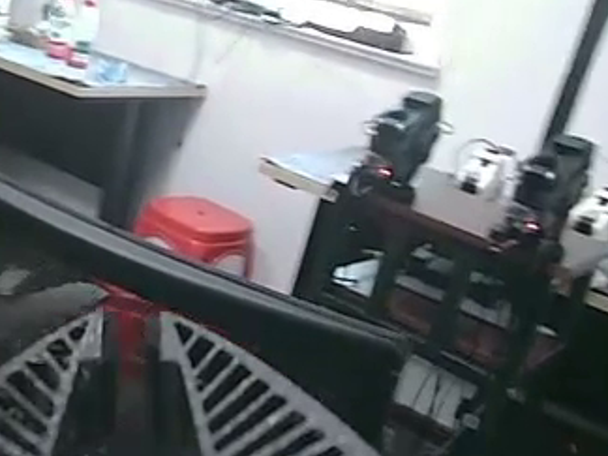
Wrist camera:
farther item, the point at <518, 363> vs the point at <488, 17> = the point at <488, 17>
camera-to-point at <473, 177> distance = 1.46 m
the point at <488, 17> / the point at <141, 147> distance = 0.89 m
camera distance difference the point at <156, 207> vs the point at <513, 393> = 0.80 m
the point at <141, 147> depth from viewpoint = 2.16 m
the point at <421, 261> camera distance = 1.26 m
